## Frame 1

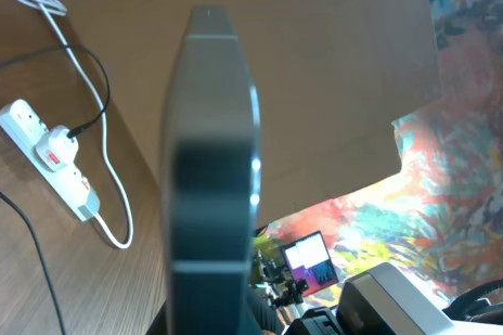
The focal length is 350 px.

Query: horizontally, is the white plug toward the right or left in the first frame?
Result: left
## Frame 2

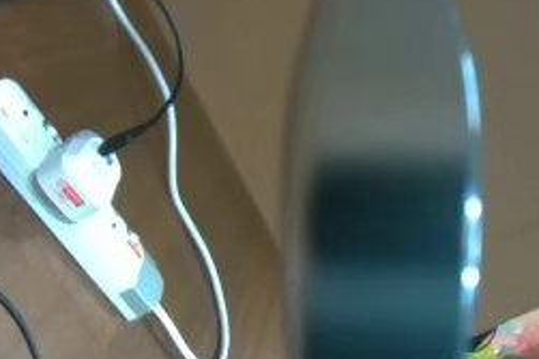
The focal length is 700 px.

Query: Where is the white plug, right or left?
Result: left
